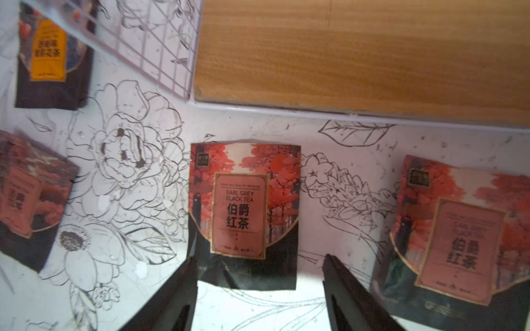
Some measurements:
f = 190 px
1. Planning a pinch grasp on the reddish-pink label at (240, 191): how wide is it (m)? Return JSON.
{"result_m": 0.035}
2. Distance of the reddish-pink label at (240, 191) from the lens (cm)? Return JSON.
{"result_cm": 12.1}
